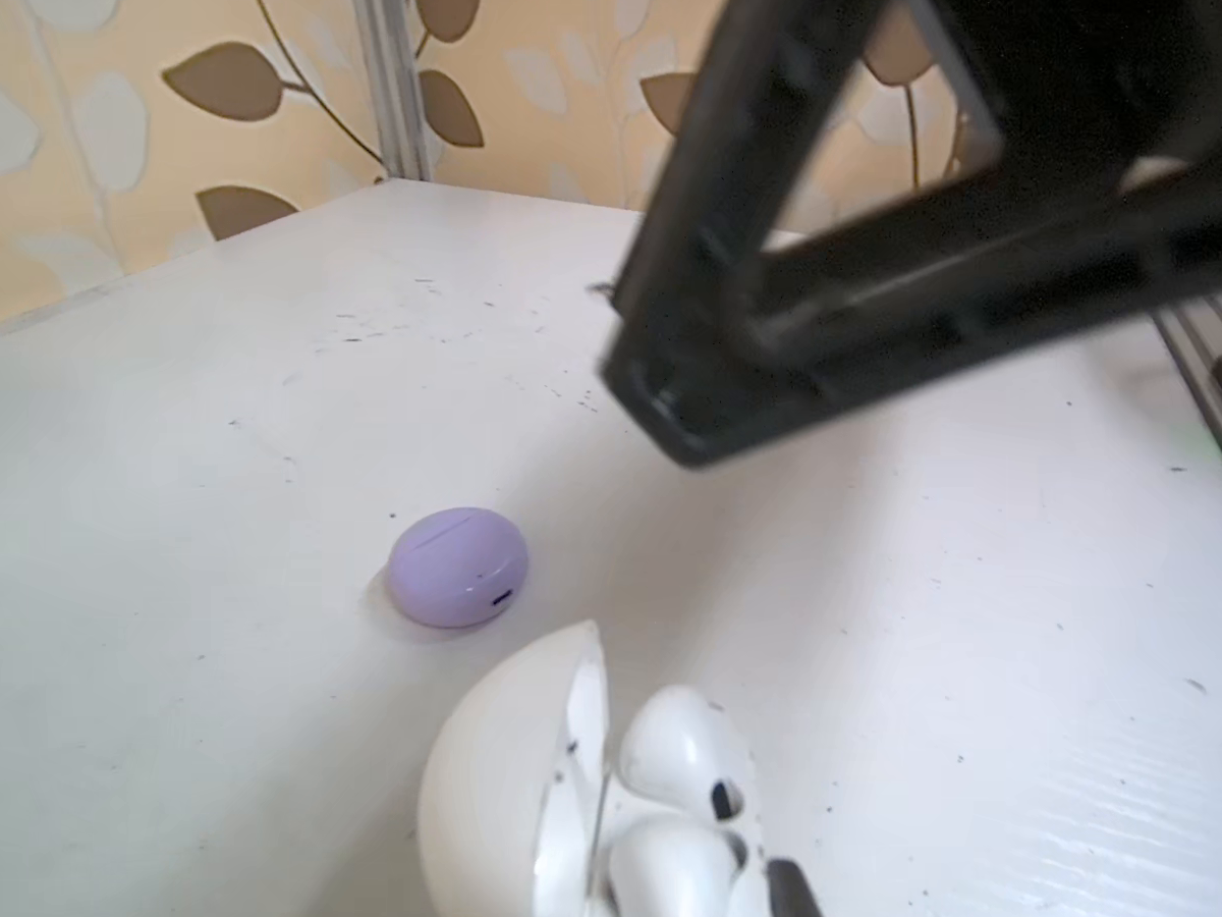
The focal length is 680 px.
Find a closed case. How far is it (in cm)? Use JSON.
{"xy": [459, 567], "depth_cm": 24.1}
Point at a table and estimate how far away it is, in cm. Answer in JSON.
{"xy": [19, 641], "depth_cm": 23.3}
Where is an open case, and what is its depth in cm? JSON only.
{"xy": [507, 823], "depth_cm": 6.8}
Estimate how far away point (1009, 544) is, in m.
0.287
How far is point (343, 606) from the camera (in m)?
0.250
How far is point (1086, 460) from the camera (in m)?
0.337
